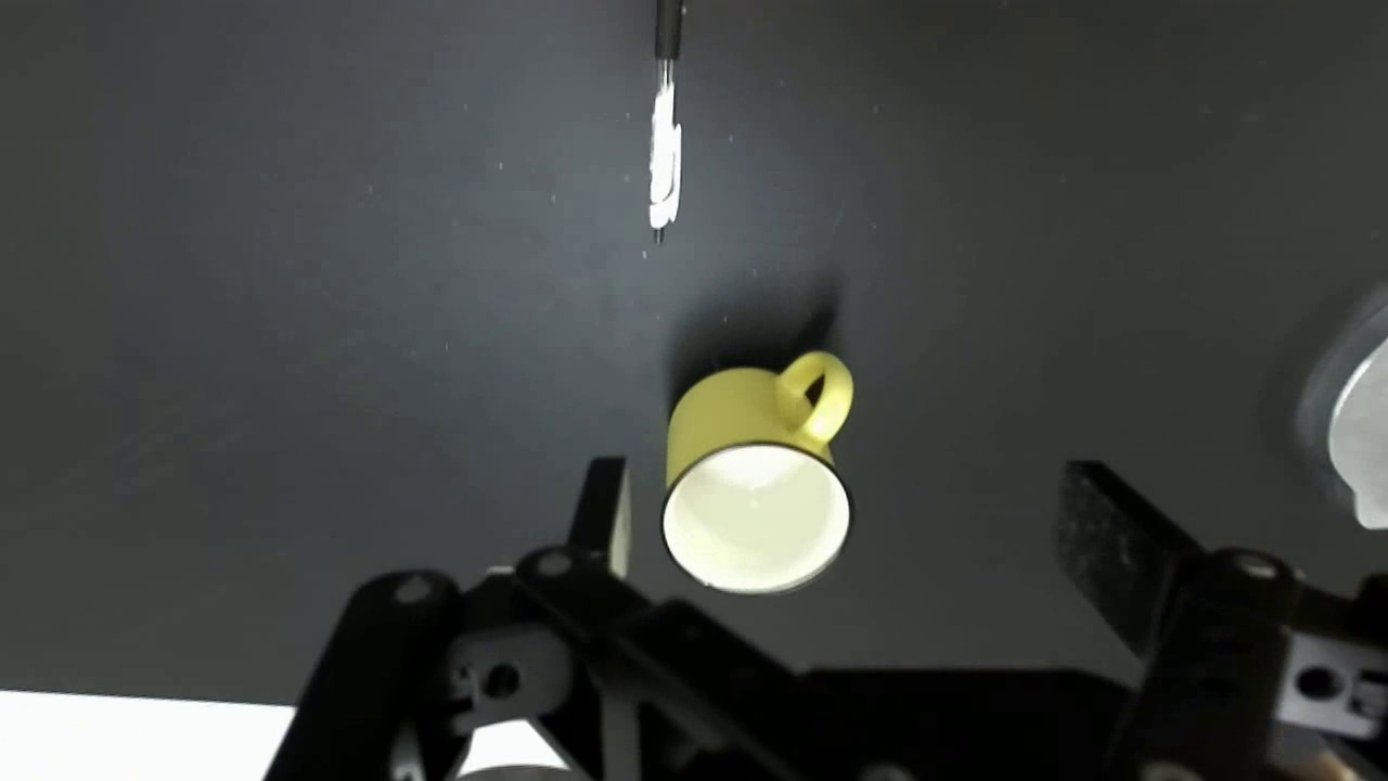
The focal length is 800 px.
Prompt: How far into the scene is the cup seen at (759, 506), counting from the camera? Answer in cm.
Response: 38.7cm

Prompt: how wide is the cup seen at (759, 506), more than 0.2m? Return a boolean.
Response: false

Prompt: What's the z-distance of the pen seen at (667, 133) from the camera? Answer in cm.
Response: 38.1cm

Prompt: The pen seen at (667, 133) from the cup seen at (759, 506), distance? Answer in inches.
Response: 7.3in

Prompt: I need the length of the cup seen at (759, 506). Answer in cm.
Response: 11.8cm

